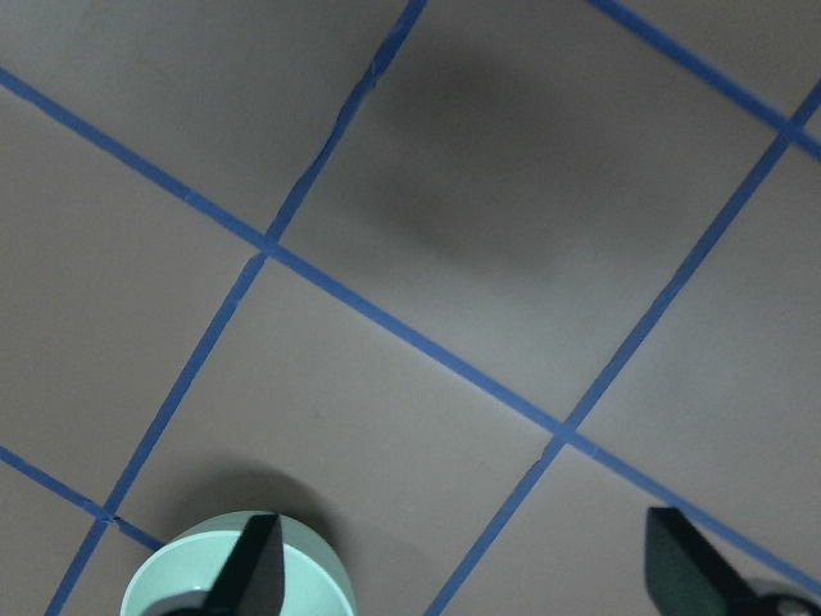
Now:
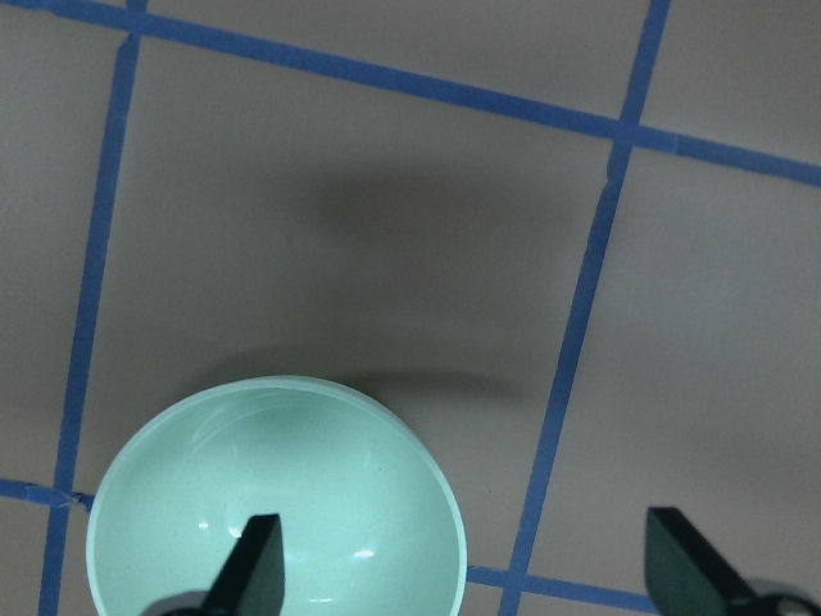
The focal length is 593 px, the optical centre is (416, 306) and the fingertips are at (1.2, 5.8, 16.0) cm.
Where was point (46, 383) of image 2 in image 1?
[122, 441]
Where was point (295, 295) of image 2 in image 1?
[309, 447]
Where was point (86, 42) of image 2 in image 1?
[227, 246]
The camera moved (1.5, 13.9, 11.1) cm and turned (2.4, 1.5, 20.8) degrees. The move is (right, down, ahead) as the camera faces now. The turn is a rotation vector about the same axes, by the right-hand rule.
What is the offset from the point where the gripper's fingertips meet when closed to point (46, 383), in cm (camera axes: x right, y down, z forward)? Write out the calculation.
Same point in image 1: (122, 441)
Lens distortion: small
With the camera's turn undone = (122, 441) rotated by (-2.4, -1.5, -20.8) degrees = (172, 570)
Disparity in y = 570 - 383 = 187 px
Pixels from centre = 570 - 306 = 264 px
Depth = (focal length * move down - pixels from centre * move ahead) / disparity = (593 * 13.9 - 264 * 11.1) / 187 = (8242.7 - 2930.4) / 187 = 5312.3 / 187 = 28.4 cm
Right of the camera = (x - centre x) * depth / focal length = (46 - 416) * 28.4 / 593 = -17.7 cm
Down from the camera = (y - centre y) * depth / focal length = (383 - 306) * 28.4 / 593 = 3.7 cm
Offset = (right, down, depth) - fingertips = (-17.7, 3.7, 28.4) - (1.2, 5.8, 16.0) = (-18.9, -2.1, 12.4) cm
If I closed now, would that point be between the fingertips? no
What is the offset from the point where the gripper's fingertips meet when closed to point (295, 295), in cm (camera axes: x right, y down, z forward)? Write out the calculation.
Same point in image 1: (309, 447)
Lens distortion: small
With the camera's turn undone = (309, 447) rotated by (-2.4, -1.5, -20.8) degrees = (354, 506)
Disparity in y = 506 - 295 = 211 px
Pixels from centre = 506 - 306 = 200 px
Depth = (focal length * move down - pixels from centre * move ahead) / disparity = (593 * 13.9 - 200 * 11.1) / 211 = (8242.7 - 2220) / 211 = 6022.7 / 211 = 28.5 cm
Right of the camera = (x - centre x) * depth / focal length = (295 - 416) * 28.5 / 593 = -5.8 cm
Down from the camera = (y - centre y) * depth / focal length = (295 - 306) * 28.5 / 593 = -0.5 cm
Offset = (right, down, depth) - fingertips = (-5.8, -0.5, 28.5) - (1.2, 5.8, 16.0) = (-7.0, -6.3, 12.5) cm
If I closed now, would that point be between the fingertips? no
